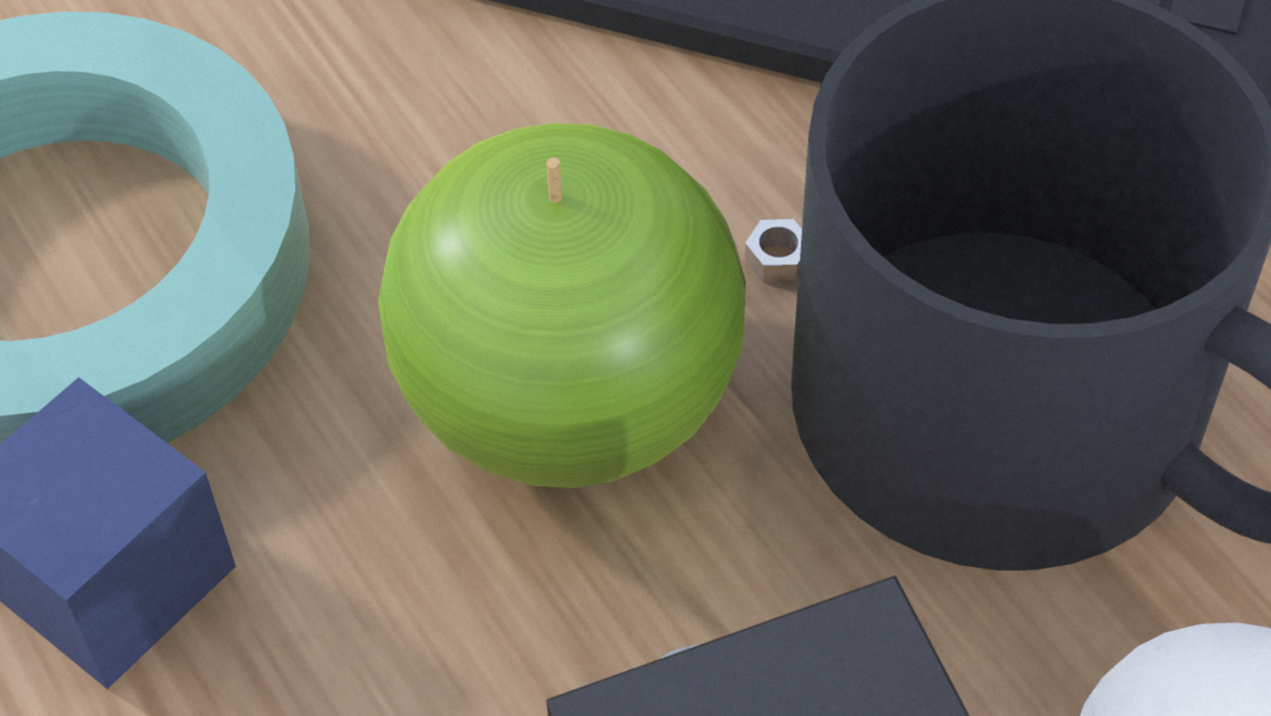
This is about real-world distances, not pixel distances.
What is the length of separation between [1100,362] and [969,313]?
0.026 m

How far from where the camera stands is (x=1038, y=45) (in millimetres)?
449

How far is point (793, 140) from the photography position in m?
0.521

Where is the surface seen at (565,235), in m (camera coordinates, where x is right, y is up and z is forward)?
(-0.013, 0.023, 0.419)

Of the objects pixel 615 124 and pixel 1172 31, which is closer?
pixel 1172 31

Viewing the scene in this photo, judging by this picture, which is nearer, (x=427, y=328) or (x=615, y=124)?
(x=427, y=328)

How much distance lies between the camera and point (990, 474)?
425mm

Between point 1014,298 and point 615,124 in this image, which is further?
point 615,124

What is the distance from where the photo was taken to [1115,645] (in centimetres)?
44.2

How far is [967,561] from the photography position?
45.2cm

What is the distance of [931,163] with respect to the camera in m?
0.475

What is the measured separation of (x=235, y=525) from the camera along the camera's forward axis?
0.462 m

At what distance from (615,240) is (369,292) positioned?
96 mm

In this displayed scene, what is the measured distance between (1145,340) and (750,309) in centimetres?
12.0

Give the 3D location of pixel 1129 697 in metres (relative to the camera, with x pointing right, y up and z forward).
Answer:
(0.086, -0.059, 0.384)

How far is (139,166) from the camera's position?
52.0 cm

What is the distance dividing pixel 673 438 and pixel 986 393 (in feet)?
0.217
